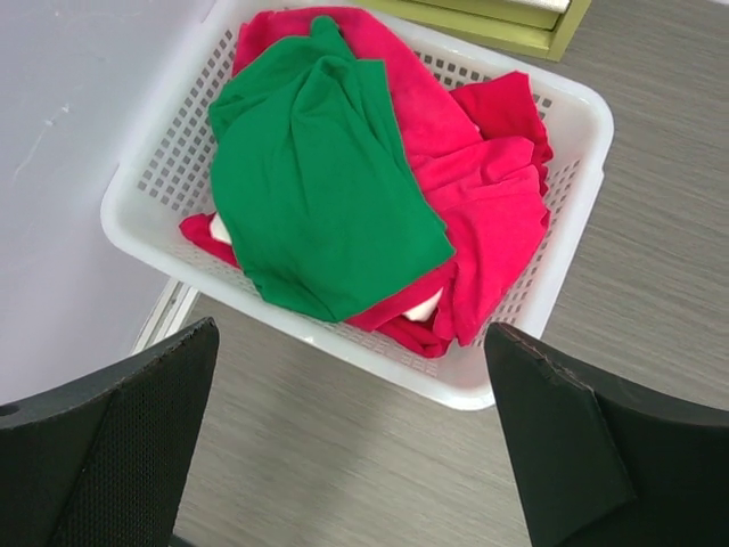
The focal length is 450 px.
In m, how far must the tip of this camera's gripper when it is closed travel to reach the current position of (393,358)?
0.179

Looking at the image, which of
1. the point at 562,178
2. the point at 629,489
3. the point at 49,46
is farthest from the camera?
the point at 562,178

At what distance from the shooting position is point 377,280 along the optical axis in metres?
0.338

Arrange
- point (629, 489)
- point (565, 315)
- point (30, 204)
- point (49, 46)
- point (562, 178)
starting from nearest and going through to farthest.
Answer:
point (629, 489), point (49, 46), point (30, 204), point (562, 178), point (565, 315)

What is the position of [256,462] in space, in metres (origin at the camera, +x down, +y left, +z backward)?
(0.169, 0.099, -0.406)

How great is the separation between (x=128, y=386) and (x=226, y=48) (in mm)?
393

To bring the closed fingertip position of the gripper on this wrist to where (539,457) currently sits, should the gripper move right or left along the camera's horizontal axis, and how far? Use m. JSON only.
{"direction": "right", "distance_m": 0.046}

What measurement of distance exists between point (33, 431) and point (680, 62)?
0.583 m

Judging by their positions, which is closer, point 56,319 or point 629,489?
point 629,489

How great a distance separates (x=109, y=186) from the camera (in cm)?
36.1

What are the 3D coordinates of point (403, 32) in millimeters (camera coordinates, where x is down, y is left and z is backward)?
(-199, -31, -363)

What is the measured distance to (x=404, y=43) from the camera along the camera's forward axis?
362 mm

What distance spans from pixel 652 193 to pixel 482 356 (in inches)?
9.77

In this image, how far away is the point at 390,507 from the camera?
15.38 inches

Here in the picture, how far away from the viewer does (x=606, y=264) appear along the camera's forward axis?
41.7cm

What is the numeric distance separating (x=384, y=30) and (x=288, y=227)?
176 millimetres

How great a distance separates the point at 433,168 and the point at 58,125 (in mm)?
270

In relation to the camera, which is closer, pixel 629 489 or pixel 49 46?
pixel 629 489

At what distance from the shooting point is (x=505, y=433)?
0.436ft

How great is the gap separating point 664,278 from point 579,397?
399 mm

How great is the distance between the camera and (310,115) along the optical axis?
0.335 m

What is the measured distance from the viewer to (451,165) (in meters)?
0.357

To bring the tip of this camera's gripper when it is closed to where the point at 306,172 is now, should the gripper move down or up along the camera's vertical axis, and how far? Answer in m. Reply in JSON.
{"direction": "up", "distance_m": 0.098}

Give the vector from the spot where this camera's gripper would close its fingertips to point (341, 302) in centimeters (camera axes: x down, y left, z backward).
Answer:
(0.2, 1.6, -19.8)

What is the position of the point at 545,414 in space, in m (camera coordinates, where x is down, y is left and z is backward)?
(0.033, -0.042, -0.105)

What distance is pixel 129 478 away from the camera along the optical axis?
9.1cm

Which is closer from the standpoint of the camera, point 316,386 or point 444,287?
point 444,287
